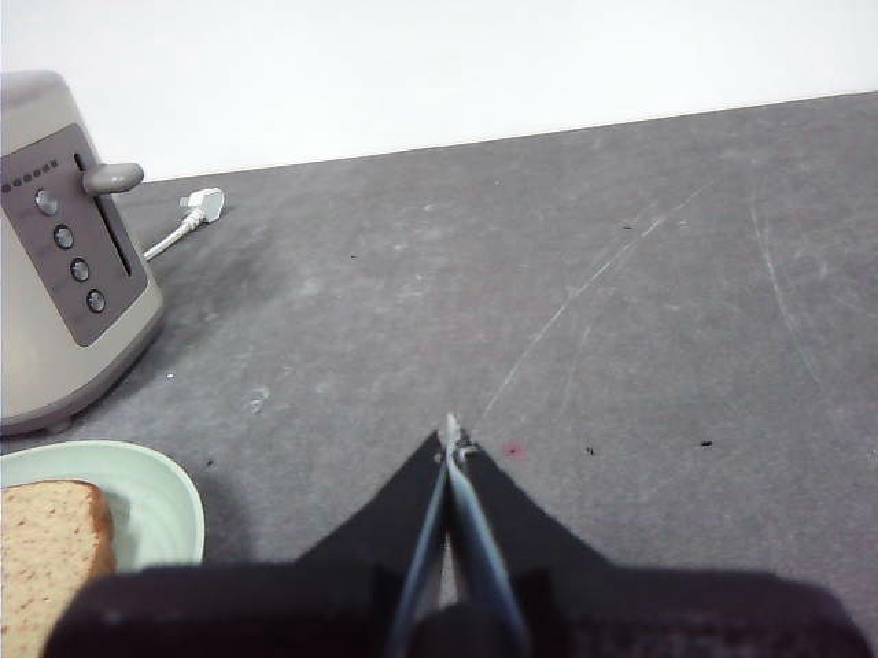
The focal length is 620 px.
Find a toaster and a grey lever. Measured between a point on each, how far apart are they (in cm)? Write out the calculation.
Toaster: at (80, 315), depth ≈ 35.8 cm
Grey lever: at (104, 178), depth ≈ 36.2 cm
Difference across the image ≈ 8.1 cm
Depth difference = 36.2 − 35.8 = 0.4 cm
Distance = √(difference across the image² + depth difference²) = √(8.1² + 0.4²) = 8.1 cm
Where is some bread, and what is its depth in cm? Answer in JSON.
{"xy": [56, 538], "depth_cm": 26.9}
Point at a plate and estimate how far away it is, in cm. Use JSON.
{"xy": [157, 510], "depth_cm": 29.1}
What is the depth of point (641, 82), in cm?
71.3
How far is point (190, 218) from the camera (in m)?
0.635
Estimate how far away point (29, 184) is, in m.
0.326
